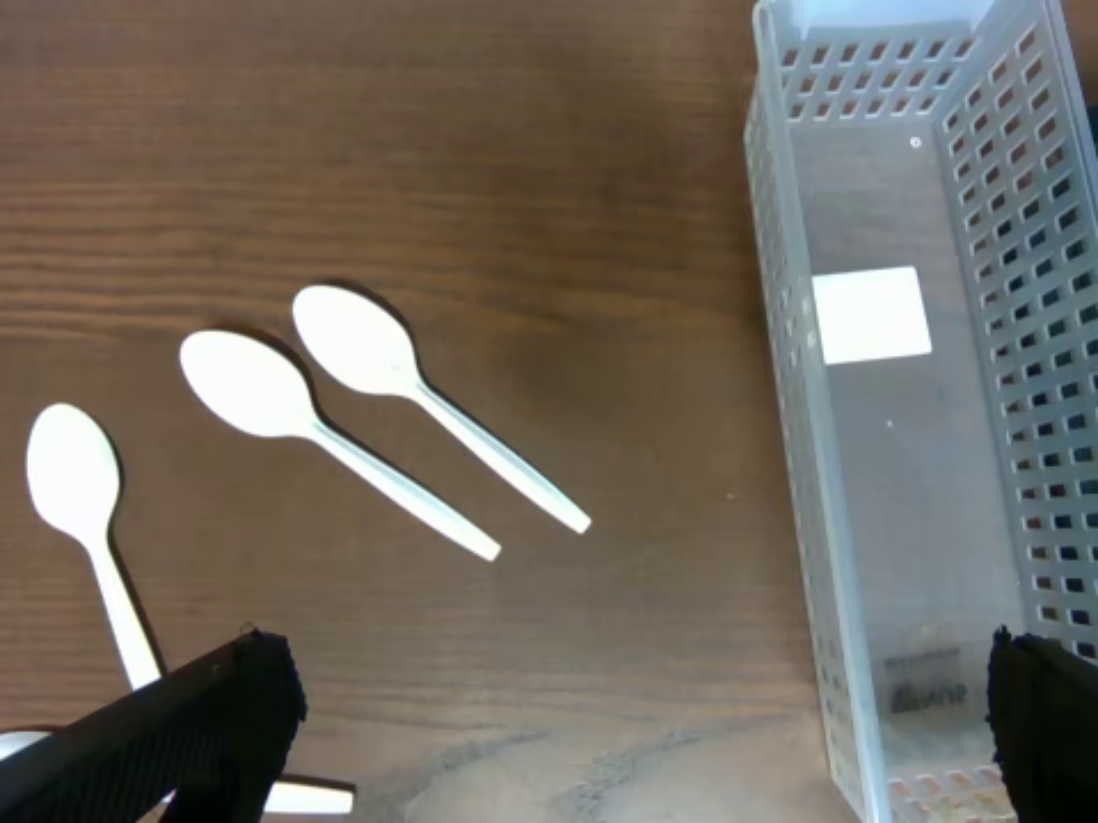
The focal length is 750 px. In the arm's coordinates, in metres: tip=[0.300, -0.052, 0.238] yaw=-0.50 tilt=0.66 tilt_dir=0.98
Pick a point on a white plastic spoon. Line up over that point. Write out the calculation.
White plastic spoon: at (72, 469)
Spot straight below the gripper: (591, 594)
Gap right in the picture ~ -0.235 m
Gap up in the picture ~ 0.051 m
Picture right, in the arm's axes = (cos(yaw), sin(yaw)) = (cos(-0.50), sin(-0.50)) = (0.878, -0.479)
Picture up, in the arm's axes = (-sin(yaw), cos(yaw)) = (0.479, 0.878)
Move = gap right * picture right + gap up * picture up = -0.235 * (0.878, -0.479) + 0.051 * (0.479, 0.878) = (-0.182, 0.157) m
Target = tip + move = (0.300, -0.052) + (-0.182, 0.157) = (0.118, 0.105) m
Distance to move = sqrt((-0.182)**2 + 0.157**2) = 0.240 m
Lined up before the move (within 0.02 m)? 0.240 >= 0.02, so no
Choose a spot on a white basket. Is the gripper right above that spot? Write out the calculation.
White basket: at (982, 499)
Spot straight below the gripper: (591, 594)
Gap right in the picture ~ 0.185 m
Gap up in the picture ~ 0.045 m
Picture right, in the arm's axes = (cos(yaw), sin(yaw)) = (cos(-0.50), sin(-0.50)) = (0.878, -0.479)
Picture up, in the arm's axes = (-sin(yaw), cos(yaw)) = (0.479, 0.878)
Move = gap right * picture right + gap up * picture up = 0.185 * (0.878, -0.479) + 0.045 * (0.479, 0.878) = (0.184, -0.049) m
Target = tip + move = (0.300, -0.052) + (0.184, -0.049) = (0.484, -0.101) m
Distance to move = sqrt(0.184**2 + (-0.049)**2) = 0.190 m
Lined up (within 0.02 m)? 0.190 >= 0.02, so no
